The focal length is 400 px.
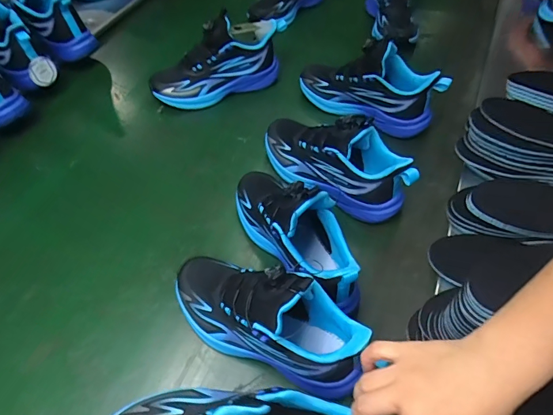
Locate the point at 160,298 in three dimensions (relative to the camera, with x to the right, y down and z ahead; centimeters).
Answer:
(-14.9, 11.7, 50.9)

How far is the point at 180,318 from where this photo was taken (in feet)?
1.619

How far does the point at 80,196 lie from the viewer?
1.984 feet

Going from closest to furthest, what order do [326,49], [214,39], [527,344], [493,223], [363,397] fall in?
[527,344]
[363,397]
[493,223]
[214,39]
[326,49]

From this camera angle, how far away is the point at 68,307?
505 mm

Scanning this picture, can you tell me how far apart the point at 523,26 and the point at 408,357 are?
3.168ft

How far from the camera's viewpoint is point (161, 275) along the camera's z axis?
531mm

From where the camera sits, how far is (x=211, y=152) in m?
0.664

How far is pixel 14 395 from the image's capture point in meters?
0.448

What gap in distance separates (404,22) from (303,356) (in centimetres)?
71.1

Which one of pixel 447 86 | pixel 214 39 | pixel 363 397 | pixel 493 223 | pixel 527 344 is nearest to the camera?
pixel 527 344

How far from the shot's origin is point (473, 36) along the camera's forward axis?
0.954 meters

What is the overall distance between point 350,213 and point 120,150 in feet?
1.317

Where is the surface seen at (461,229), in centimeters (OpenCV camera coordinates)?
(25.3, 3.0, 54.3)

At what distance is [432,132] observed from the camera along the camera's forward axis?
2.207 feet

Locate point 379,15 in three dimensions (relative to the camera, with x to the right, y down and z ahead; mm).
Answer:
(215, -398, 825)

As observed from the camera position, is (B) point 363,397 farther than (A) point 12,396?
No

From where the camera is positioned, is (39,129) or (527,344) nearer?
(527,344)

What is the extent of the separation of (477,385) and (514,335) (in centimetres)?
4.2

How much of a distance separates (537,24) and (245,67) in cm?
67.4

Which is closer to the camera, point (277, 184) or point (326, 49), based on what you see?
point (277, 184)

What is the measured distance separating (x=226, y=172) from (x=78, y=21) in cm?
44.4

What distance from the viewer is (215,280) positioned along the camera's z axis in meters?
0.464
